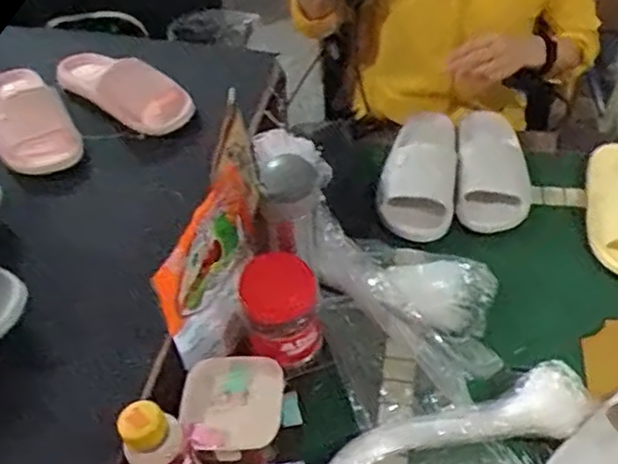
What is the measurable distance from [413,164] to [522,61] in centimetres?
25.5

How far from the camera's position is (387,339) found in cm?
81.5

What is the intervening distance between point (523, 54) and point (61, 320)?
2.545 ft

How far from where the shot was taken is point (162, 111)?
3.303 feet

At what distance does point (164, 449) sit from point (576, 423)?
0.43 meters

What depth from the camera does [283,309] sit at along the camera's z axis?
0.76 meters

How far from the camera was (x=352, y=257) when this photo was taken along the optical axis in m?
0.90

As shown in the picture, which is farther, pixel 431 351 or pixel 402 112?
pixel 402 112

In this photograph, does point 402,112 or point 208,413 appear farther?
point 402,112

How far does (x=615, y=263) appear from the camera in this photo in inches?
34.42

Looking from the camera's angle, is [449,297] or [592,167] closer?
[449,297]

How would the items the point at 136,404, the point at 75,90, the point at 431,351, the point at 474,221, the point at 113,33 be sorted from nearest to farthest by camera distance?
the point at 136,404, the point at 431,351, the point at 474,221, the point at 75,90, the point at 113,33

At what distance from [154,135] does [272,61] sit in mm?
364

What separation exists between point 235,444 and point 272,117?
0.54 meters

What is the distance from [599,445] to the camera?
0.68 meters

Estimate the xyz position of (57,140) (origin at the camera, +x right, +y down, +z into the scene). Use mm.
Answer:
(-341, -124, 906)

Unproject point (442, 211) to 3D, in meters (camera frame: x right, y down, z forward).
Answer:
(0.194, -0.030, 0.949)

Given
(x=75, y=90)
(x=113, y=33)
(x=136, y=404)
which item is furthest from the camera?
(x=113, y=33)

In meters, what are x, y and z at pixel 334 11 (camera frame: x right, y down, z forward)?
(0.047, -0.401, 1.206)

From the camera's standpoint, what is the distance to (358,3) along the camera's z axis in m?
1.23

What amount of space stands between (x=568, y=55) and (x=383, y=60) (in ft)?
1.18

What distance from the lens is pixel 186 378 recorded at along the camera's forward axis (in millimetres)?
751

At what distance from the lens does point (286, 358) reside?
2.554 feet
